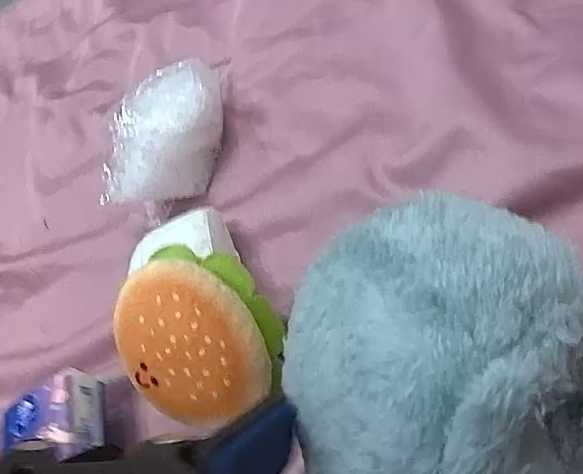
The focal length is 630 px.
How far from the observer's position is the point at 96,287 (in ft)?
0.977

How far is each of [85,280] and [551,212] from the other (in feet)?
0.723

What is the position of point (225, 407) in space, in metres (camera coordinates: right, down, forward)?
(-0.022, 0.053, 0.195)

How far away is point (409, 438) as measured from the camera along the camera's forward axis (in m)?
0.115

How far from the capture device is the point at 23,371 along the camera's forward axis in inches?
11.73

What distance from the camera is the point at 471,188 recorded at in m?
0.203

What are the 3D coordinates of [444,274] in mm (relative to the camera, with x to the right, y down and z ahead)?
(30, 7, 121)

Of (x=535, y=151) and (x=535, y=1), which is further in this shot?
(x=535, y=1)

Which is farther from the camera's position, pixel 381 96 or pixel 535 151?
pixel 381 96

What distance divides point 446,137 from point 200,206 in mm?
117

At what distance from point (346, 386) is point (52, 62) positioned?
0.418 meters

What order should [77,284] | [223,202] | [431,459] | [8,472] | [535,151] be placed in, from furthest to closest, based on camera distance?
1. [77,284]
2. [223,202]
3. [535,151]
4. [431,459]
5. [8,472]

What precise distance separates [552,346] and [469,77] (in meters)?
0.141

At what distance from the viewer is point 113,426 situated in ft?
0.778

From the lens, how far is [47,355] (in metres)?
0.291

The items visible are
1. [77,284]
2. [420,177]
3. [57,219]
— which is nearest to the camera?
[420,177]

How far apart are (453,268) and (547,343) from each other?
0.94 inches

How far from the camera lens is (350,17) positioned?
0.281 m

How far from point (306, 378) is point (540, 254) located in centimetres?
5.7

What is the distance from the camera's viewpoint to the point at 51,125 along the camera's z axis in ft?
1.329

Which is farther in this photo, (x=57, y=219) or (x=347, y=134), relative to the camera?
(x=57, y=219)

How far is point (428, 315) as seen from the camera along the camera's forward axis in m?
0.118

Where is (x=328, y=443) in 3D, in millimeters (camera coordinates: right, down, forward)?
(6, 43, 128)
